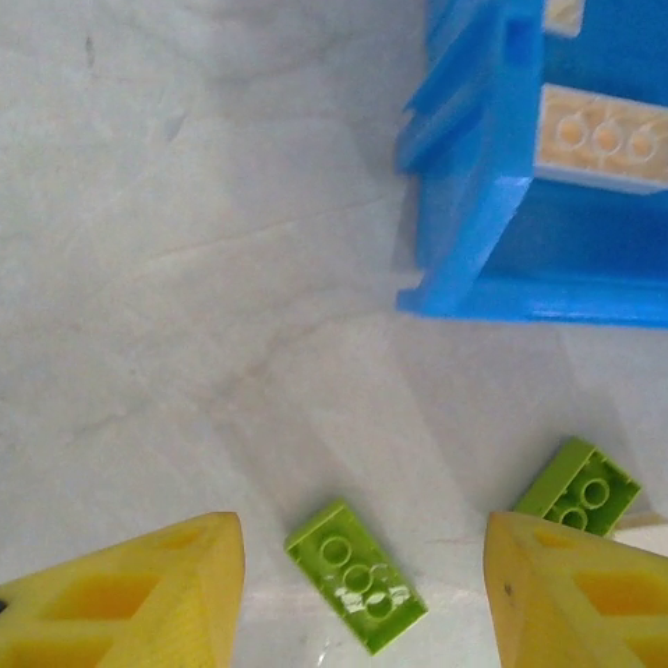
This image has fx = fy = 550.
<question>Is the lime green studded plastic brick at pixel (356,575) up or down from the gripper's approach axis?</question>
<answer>down</answer>
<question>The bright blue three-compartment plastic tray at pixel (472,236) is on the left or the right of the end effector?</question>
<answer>right</answer>
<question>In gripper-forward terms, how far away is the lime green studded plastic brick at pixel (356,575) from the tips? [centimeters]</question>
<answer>9.6</answer>
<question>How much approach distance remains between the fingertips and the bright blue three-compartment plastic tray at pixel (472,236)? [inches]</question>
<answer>3.0</answer>
